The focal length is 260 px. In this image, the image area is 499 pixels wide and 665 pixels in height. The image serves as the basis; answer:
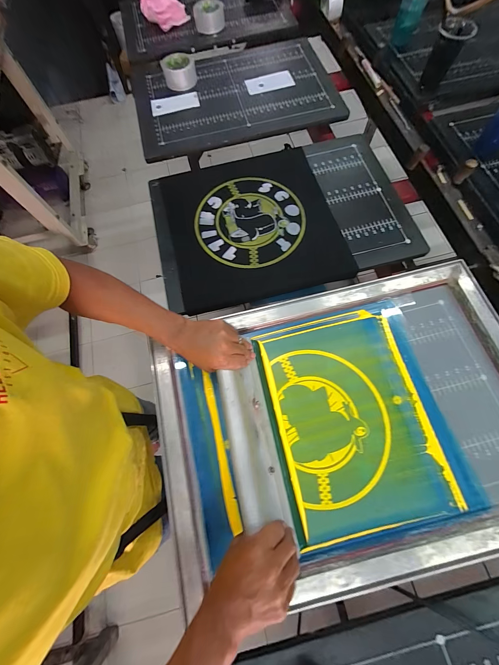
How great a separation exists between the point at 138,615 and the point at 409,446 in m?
1.394

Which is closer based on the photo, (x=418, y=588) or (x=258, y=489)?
(x=258, y=489)

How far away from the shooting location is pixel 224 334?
1.316 ft

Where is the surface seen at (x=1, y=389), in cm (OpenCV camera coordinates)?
(-19.9, 4.5, 20.6)

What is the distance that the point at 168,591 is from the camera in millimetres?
1179

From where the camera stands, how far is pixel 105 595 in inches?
46.35

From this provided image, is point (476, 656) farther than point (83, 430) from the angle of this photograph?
Yes

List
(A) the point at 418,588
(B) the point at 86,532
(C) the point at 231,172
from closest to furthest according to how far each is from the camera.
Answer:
(B) the point at 86,532
(A) the point at 418,588
(C) the point at 231,172

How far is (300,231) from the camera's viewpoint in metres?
0.615

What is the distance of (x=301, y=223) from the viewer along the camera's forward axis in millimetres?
619

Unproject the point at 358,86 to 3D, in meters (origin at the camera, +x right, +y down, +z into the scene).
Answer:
(0.344, -0.782, 0.805)

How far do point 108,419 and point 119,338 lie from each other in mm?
1271

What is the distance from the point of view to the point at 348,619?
42.0cm

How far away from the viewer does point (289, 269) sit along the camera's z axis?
58.8 cm

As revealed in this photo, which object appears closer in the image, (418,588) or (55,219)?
(418,588)

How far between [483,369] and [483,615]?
0.375 metres

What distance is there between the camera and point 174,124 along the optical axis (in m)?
0.748

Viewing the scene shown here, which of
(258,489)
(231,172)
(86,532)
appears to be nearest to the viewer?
(86,532)

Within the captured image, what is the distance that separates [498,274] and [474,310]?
8.0 cm

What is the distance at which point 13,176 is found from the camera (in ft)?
3.711

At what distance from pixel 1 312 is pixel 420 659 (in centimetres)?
70.0

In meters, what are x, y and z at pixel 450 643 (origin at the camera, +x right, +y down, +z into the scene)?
(0.287, 0.444, 0.399)

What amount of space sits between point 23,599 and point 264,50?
4.367 ft
